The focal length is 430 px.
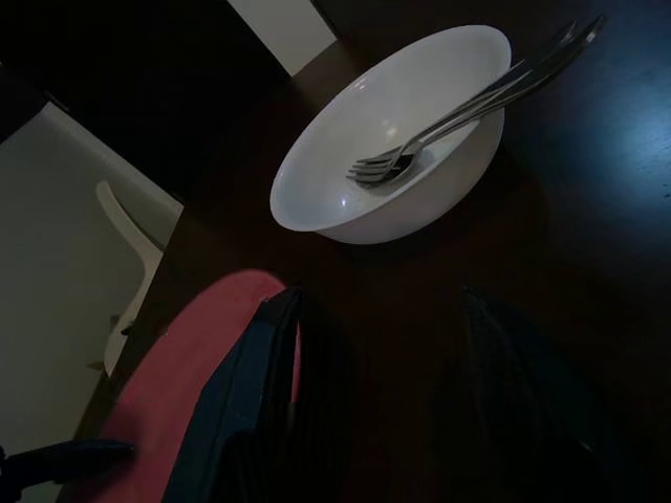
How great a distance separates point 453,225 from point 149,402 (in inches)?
9.59

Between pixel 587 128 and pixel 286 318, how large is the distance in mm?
177

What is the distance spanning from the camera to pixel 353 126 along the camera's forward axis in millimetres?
293

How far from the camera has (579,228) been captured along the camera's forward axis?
0.17 metres

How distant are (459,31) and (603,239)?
13.9cm

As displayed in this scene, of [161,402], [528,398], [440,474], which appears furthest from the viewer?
[161,402]

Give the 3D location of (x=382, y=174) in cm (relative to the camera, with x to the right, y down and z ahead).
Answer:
(2.8, -4.4, 26.0)

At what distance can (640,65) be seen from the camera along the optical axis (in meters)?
0.20

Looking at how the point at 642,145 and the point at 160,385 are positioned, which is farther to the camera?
the point at 160,385

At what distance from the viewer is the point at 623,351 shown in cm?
13.5

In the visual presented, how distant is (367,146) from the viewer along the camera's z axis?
0.949ft

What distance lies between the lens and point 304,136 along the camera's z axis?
0.31 m

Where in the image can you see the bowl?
[392, 136]

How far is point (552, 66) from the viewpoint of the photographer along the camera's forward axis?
0.467ft

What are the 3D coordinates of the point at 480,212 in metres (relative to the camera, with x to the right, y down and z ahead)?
(0.071, -0.017, 0.207)

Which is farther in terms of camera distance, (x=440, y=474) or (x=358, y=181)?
(x=358, y=181)

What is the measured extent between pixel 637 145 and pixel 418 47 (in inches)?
5.28

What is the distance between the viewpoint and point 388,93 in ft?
0.91
